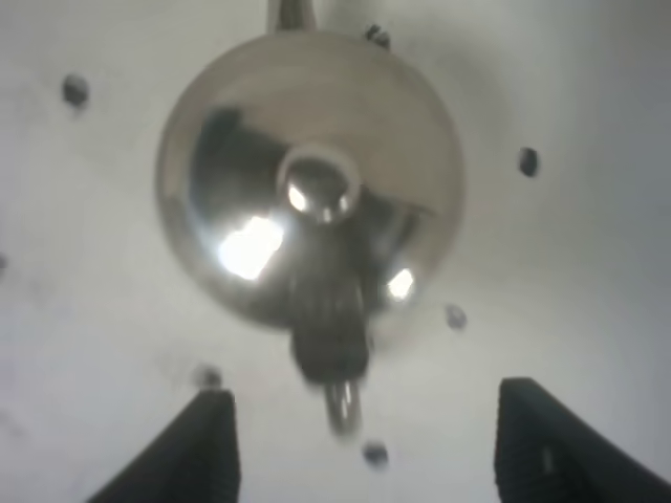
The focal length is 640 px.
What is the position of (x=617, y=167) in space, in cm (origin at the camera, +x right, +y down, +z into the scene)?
(11.1, -3.4, 25.7)

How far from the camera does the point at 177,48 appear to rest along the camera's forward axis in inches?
9.22

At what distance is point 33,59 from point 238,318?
0.387 ft

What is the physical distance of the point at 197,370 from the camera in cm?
24.2

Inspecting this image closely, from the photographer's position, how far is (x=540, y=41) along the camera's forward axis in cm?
25.1

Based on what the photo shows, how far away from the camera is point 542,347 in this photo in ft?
0.843

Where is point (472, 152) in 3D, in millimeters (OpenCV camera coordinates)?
(52, -39, 250)

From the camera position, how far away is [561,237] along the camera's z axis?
0.839ft

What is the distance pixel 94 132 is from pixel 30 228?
1.64 inches

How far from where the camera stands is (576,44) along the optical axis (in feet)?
0.828

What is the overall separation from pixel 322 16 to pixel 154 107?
71 millimetres

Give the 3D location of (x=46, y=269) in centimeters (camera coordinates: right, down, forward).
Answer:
(-10.6, 0.6, 23.4)

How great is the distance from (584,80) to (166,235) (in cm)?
17.3

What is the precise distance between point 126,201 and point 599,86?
0.615 feet

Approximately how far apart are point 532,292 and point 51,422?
18.9cm

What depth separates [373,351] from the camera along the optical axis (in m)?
0.250

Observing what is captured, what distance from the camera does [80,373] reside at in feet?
0.780

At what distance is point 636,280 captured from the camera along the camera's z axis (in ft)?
0.854
